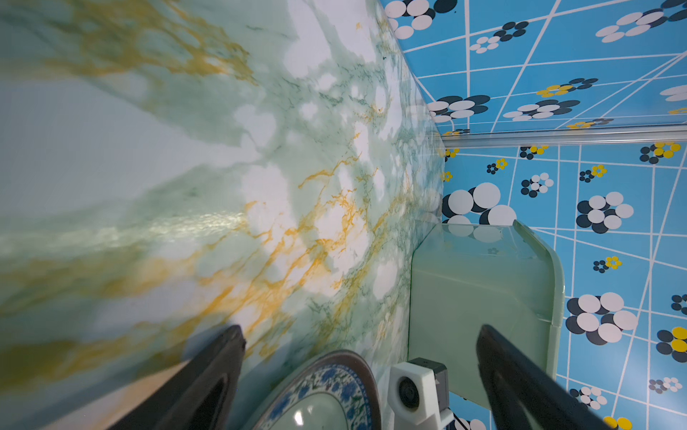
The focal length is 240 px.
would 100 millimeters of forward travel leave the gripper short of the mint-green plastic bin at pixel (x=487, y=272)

yes

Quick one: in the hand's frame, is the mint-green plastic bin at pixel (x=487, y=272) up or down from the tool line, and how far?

down 153 millimeters

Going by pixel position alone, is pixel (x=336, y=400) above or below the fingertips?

below

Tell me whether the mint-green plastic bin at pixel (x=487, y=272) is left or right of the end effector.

right

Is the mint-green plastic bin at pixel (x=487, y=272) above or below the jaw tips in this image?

above

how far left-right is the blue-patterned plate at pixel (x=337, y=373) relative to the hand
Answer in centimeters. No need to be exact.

left 1 centimeter

